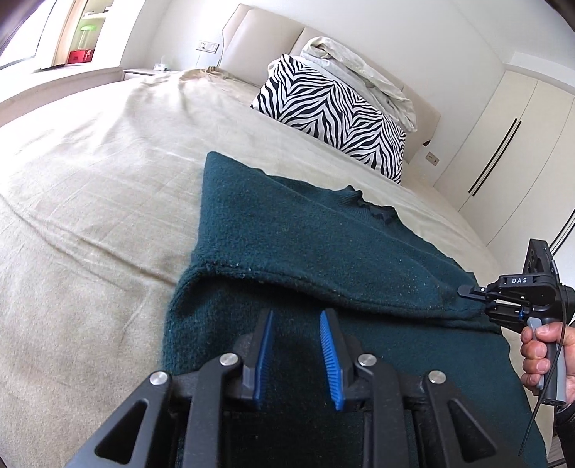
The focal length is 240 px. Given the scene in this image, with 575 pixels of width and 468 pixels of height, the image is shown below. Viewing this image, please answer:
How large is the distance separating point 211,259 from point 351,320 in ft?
0.300

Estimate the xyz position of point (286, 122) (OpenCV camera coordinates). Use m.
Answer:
(-0.003, -0.319, 0.625)

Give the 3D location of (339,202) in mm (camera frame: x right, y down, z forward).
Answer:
(61, -38, 276)

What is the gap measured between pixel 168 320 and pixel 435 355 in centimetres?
19.0

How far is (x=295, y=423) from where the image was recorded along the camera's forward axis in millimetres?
77

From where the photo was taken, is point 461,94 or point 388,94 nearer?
point 388,94

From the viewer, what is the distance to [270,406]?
0.080 m

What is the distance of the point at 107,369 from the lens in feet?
0.201

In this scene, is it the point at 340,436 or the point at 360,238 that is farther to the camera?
the point at 360,238

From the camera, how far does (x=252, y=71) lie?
4.102 ft

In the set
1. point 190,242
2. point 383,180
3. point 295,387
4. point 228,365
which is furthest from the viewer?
point 383,180

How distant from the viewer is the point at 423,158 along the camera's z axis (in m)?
1.797

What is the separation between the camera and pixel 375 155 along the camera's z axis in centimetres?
66.5

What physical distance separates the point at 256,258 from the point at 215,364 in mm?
66

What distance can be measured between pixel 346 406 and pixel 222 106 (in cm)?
54.3

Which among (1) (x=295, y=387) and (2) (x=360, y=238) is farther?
(2) (x=360, y=238)

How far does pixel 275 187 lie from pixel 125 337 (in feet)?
0.514

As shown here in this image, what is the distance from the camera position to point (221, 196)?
159 mm

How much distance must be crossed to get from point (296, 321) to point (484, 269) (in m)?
0.641

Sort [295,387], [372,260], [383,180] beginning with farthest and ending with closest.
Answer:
1. [383,180]
2. [372,260]
3. [295,387]

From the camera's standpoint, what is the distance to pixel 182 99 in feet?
1.295

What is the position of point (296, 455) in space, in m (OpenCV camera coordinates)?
(0.003, 0.090, 0.065)

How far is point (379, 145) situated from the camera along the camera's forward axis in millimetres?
669
